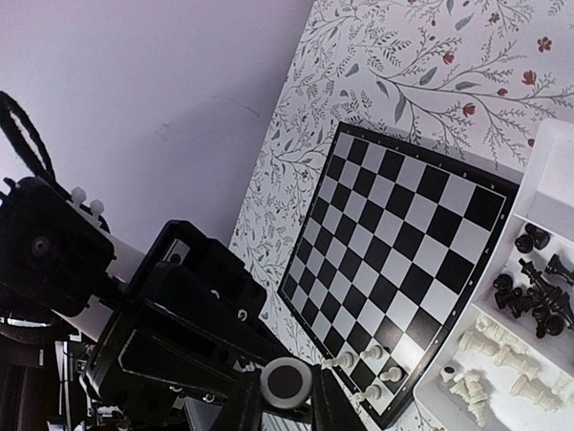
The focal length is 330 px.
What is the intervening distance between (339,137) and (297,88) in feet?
0.69

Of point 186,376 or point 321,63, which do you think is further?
point 321,63

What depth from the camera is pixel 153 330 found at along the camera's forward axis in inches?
5.05

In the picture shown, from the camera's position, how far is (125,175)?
0.64m

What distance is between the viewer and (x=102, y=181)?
24.62 inches

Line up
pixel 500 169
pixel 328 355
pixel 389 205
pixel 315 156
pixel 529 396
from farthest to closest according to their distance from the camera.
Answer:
1. pixel 315 156
2. pixel 328 355
3. pixel 389 205
4. pixel 500 169
5. pixel 529 396

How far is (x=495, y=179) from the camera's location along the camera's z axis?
24.2cm

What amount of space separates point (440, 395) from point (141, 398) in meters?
0.26

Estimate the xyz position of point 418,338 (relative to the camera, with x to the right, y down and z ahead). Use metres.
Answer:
(0.129, 0.120, 0.285)

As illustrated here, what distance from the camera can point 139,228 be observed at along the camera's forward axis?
71.1 centimetres

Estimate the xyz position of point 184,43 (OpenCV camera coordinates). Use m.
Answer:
(-0.206, -0.349, 0.578)

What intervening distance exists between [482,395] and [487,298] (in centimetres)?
8.6

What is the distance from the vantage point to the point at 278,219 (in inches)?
22.90

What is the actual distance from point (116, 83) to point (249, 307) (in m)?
0.59

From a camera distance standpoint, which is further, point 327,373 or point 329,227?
point 329,227

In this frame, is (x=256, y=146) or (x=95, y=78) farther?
(x=256, y=146)

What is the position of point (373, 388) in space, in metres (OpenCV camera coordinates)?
(0.095, 0.187, 0.311)

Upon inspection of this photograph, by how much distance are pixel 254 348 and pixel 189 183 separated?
0.65 m

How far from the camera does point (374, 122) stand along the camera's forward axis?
40.3 centimetres

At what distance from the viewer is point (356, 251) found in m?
0.38

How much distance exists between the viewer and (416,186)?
31.7 centimetres

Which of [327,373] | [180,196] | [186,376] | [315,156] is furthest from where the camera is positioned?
[180,196]

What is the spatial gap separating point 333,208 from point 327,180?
45 millimetres
